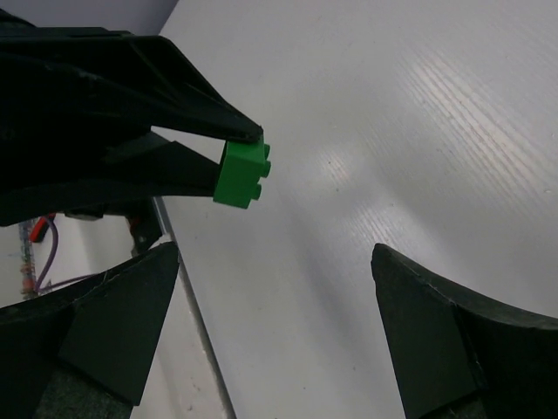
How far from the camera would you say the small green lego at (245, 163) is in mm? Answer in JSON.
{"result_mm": 166}
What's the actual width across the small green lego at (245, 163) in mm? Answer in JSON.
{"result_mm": 24}
